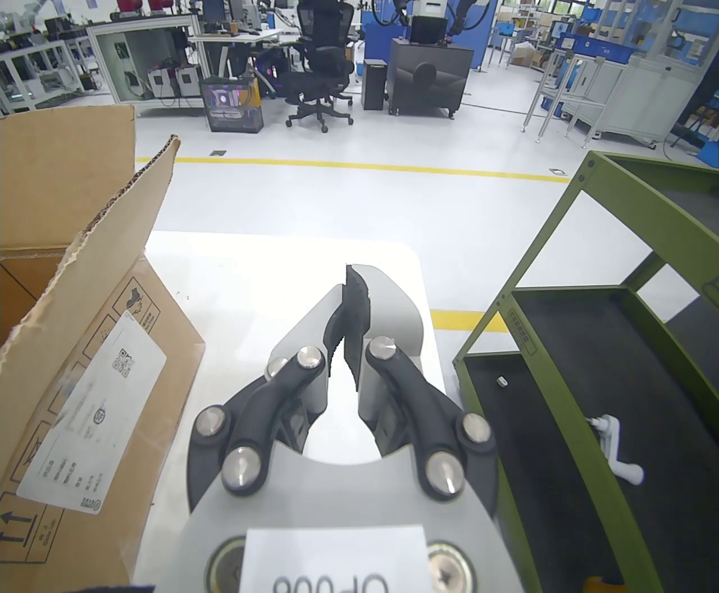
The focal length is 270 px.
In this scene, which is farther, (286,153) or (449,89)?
(449,89)

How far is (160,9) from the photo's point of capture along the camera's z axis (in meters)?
2.468

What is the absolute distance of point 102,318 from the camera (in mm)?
185

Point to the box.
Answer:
(84, 314)

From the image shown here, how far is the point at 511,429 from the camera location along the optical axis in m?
0.733

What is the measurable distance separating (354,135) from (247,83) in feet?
3.379

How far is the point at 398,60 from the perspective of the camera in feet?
8.825

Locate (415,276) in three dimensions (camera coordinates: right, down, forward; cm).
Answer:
(11.4, -1.9, 43.5)

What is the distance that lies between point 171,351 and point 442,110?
394.4cm

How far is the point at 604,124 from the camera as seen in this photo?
8.993 feet

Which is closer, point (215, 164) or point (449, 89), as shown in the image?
point (215, 164)

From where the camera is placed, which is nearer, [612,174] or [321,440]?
[321,440]

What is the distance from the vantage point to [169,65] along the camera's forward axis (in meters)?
2.574

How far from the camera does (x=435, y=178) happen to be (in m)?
2.023

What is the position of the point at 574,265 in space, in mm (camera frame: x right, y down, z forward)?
(1282, -130, 1411)

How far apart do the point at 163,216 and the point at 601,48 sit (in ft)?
13.946

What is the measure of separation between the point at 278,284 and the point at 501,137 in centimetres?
327.0

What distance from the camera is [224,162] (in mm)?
2091

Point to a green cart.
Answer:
(589,337)
